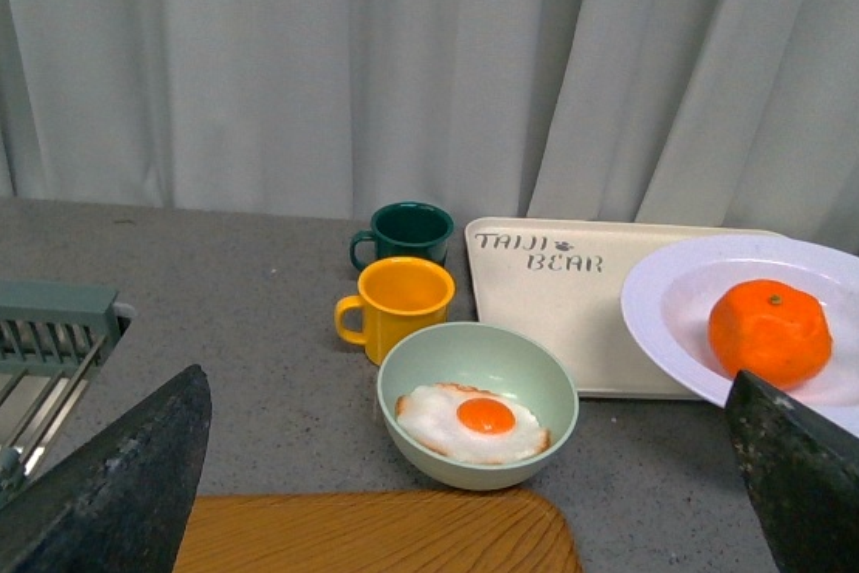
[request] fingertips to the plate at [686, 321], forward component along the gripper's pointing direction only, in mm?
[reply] 324 mm or so.
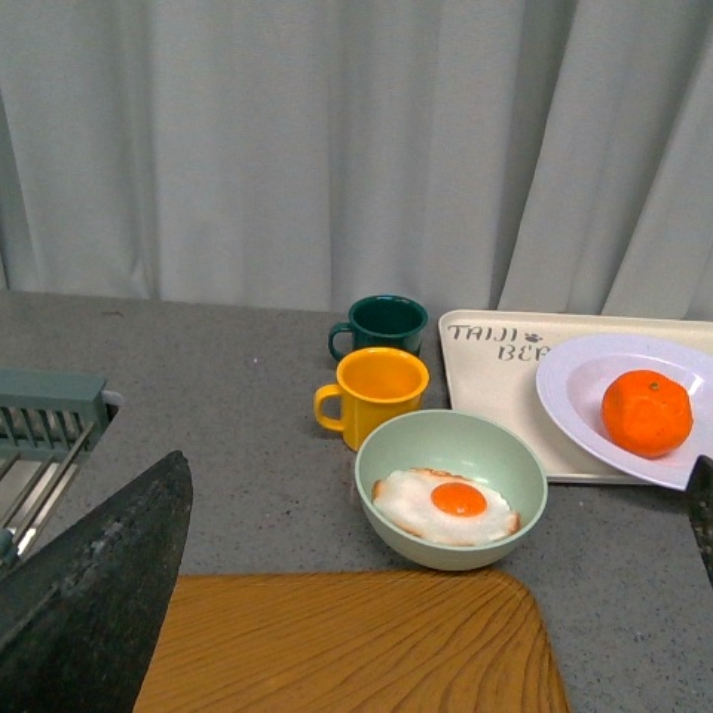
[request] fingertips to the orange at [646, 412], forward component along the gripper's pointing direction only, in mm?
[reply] 327 mm or so.
